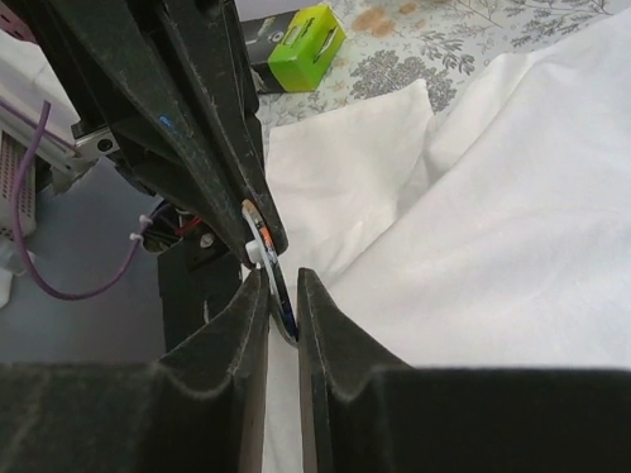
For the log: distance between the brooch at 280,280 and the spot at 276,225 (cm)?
1.9 centimetres.
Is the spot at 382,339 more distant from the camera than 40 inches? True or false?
False.
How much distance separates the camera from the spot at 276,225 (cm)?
15.2 centimetres.
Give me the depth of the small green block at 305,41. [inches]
23.0 inches.
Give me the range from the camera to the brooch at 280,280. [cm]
14.2 centimetres.
